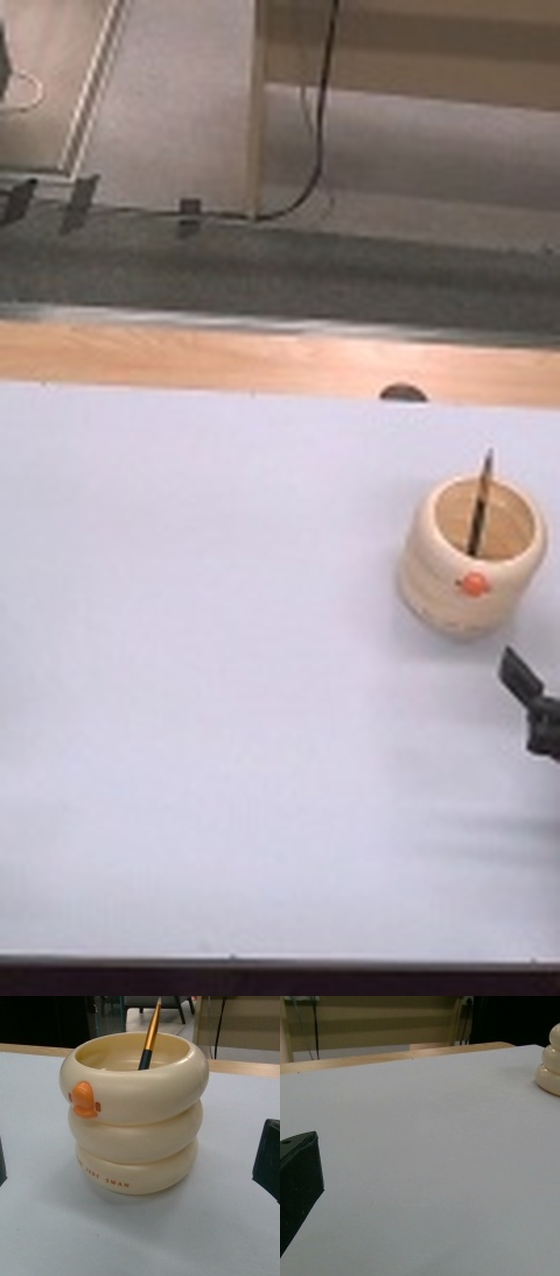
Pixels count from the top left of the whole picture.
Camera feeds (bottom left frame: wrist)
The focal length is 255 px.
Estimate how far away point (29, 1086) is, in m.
0.375
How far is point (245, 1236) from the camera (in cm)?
16.2
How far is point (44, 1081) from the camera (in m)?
0.383
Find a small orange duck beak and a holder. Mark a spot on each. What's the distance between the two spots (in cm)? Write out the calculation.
Small orange duck beak: at (84, 1101), depth ~ 14.6 cm
Holder: at (133, 1113), depth ~ 14.7 cm
Gap across the image ~ 2.9 cm
Depth gap = 14.7 - 14.6 = 0.1 cm
Straight-line distance = sqrt(gap across the image**2 + depth gap**2) = sqrt(2.9**2 + 0.1**2) = 2.9 cm
